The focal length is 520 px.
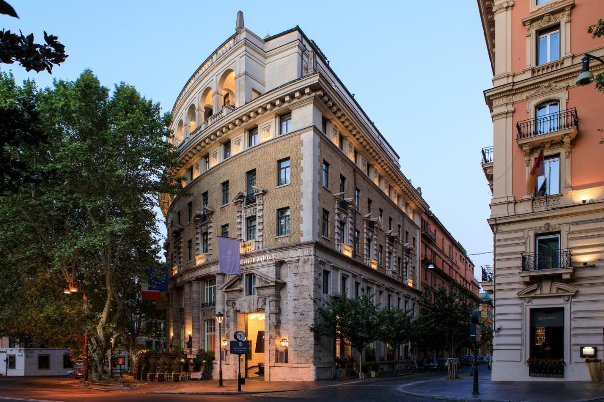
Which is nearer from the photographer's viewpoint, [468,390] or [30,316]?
[468,390]

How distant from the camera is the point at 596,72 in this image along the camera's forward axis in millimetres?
23328

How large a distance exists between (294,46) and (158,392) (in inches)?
955

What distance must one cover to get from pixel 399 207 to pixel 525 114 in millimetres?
28160

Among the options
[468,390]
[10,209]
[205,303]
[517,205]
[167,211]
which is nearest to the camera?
[468,390]

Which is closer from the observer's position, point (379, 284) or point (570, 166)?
point (570, 166)

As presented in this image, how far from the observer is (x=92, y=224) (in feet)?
111

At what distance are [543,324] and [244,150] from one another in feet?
73.0

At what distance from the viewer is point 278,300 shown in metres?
32.4

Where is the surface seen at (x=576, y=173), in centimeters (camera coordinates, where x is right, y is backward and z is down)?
(1218, -2323, -121)

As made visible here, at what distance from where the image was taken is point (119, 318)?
3944cm

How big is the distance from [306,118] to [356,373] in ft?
55.9

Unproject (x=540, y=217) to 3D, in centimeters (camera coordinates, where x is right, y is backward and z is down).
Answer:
(1071, -2355, 72)

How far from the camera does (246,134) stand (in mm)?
37438

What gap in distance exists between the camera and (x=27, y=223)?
31344 mm

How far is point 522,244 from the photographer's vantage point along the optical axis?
24.1 meters

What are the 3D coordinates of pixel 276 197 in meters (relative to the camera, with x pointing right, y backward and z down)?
(-1.65, -34.22, -0.22)

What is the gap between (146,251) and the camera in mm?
37344

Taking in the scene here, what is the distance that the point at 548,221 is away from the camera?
23.5 meters

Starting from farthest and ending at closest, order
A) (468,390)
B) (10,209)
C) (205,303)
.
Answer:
(205,303) > (10,209) > (468,390)

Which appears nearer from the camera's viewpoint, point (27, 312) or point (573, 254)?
point (573, 254)

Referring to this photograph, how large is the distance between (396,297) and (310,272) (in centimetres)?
2012

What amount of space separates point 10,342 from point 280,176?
4702 centimetres
